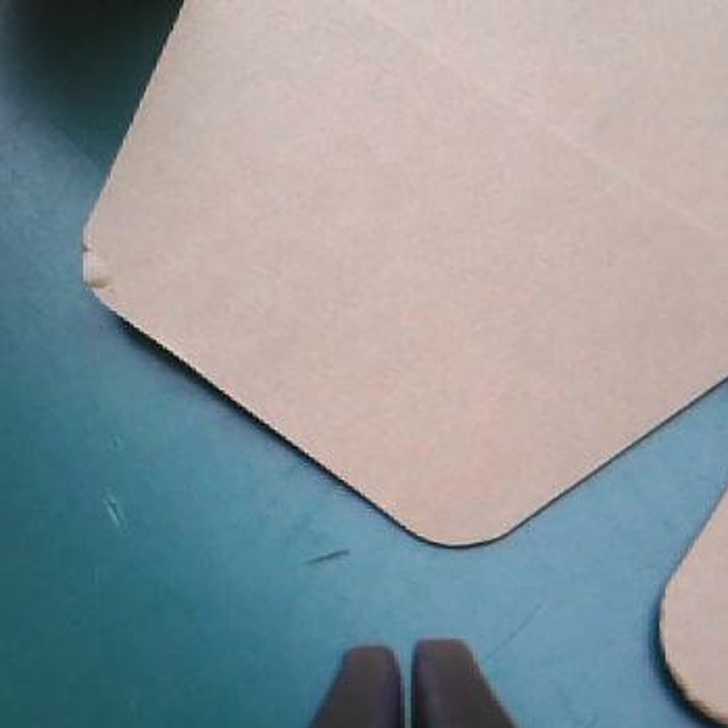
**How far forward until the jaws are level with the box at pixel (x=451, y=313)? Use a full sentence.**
Only counting the approach direction, the box at pixel (x=451, y=313) is forward of the fingertip plane by 0.145 meters.

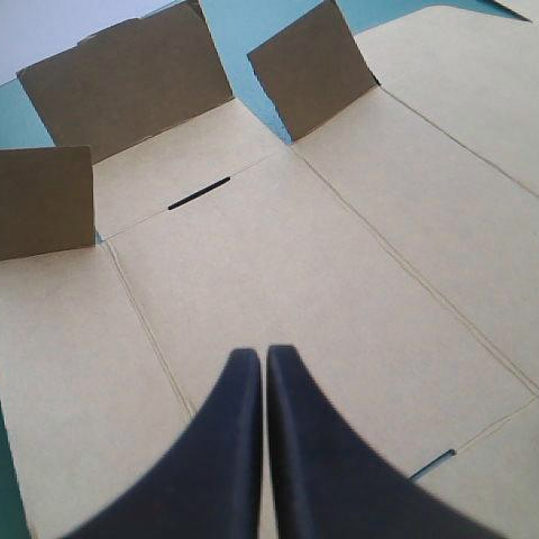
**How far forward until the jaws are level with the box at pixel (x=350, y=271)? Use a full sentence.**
Only counting the approach direction, the box at pixel (x=350, y=271) is forward of the fingertip plane by 0.266 meters.

